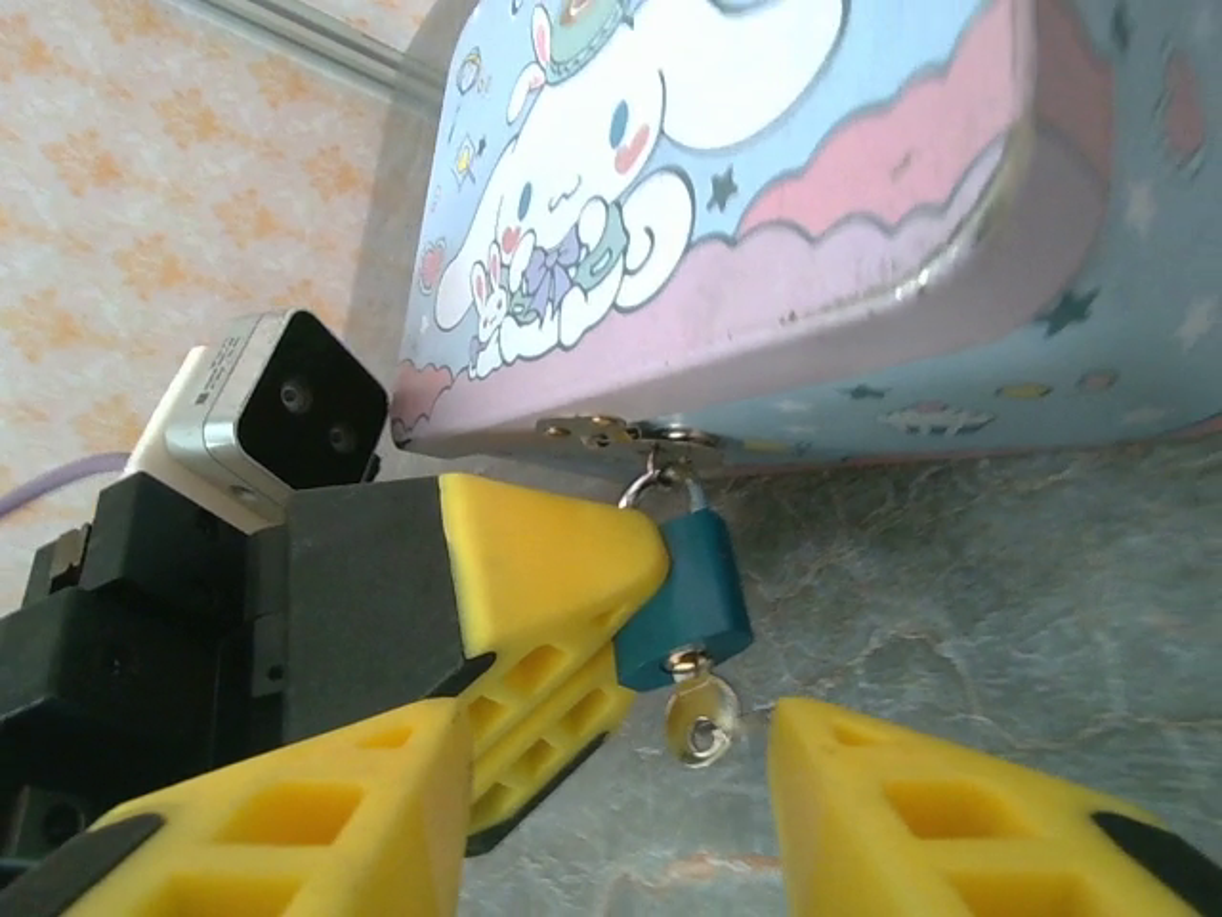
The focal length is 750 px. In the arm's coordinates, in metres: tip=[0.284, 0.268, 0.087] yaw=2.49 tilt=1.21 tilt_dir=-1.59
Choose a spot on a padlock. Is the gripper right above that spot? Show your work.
Padlock: pixel (697, 610)
Where the gripper would land: (971, 742)
Gap right in the picture ≈ -0.012 m
Gap up in the picture ≈ 0.020 m
Picture right, in the arm's axes = (cos(yaw), sin(yaw)) = (cos(2.49), sin(2.49)) = (-0.795, 0.606)
Picture up, in the arm's axes = (-sin(yaw), cos(yaw)) = (-0.606, -0.795)
Move = gap right × picture right + gap up × picture up = -0.012 × (-0.795, 0.606) + 0.020 × (-0.606, -0.795) = (-0.003, -0.023) m
Goal = tip + move = (0.284, 0.268) + (-0.003, -0.023) = (0.281, 0.245) m
Distance to move = √((-0.003)² + (-0.023)²) = 0.023 m
Lined up (within 0.02 m)? 0.023 ≥ 0.02, so no
